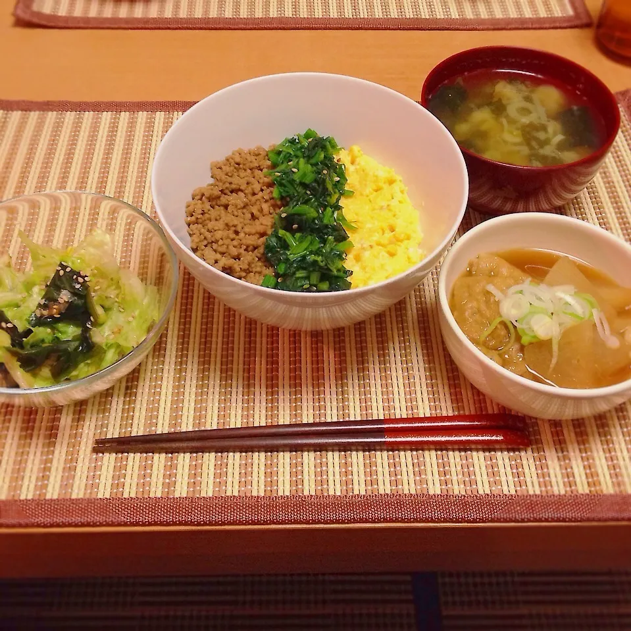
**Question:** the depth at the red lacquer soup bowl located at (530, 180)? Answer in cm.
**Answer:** approx. 46.5 cm

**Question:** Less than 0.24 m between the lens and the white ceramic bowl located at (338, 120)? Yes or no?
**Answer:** no

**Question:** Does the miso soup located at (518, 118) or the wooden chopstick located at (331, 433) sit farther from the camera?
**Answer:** the miso soup

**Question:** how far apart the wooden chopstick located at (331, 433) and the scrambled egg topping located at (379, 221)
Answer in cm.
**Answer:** approx. 12.5 cm

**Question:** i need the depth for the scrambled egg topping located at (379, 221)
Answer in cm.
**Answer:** approx. 47.3 cm

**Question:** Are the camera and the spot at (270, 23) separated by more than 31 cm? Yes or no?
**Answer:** yes

